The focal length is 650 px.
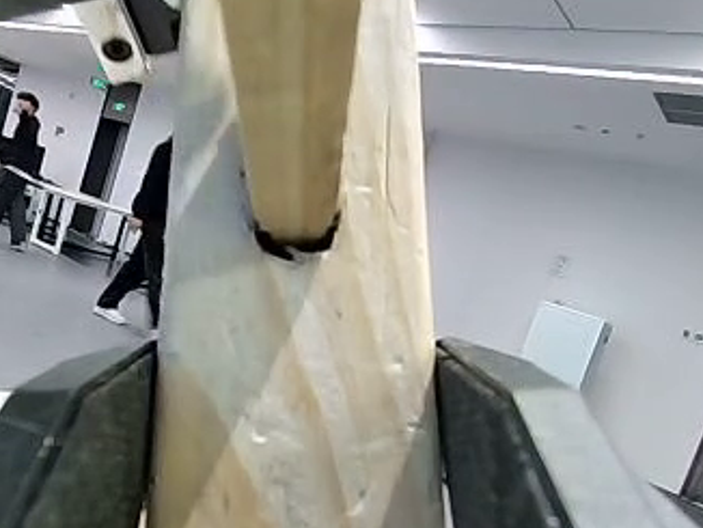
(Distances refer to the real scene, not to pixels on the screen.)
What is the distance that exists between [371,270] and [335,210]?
12mm

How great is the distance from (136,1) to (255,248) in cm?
9.7

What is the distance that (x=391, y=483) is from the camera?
8.9 centimetres

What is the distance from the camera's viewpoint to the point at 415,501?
0.298 feet

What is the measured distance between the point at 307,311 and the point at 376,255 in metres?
0.01

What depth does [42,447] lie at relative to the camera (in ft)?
0.22

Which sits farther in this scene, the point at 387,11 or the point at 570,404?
the point at 387,11

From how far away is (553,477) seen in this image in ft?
0.22

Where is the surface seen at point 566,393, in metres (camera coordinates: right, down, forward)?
(0.026, 0.016, 0.081)

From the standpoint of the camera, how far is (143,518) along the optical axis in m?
0.09

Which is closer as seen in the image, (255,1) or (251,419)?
(255,1)

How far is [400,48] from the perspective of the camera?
0.10 m

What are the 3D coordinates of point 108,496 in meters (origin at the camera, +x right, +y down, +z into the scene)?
(-0.031, 0.030, 0.079)

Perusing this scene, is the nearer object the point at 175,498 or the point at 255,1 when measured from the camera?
the point at 255,1

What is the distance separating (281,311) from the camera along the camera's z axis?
0.09m

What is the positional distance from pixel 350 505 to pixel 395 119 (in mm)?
55

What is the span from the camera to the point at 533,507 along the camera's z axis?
0.217ft

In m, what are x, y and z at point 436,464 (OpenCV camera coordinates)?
(0.012, 0.030, 0.095)

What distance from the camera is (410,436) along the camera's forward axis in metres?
0.09

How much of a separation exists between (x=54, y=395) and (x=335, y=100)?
0.05m

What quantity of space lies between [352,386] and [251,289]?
19 mm
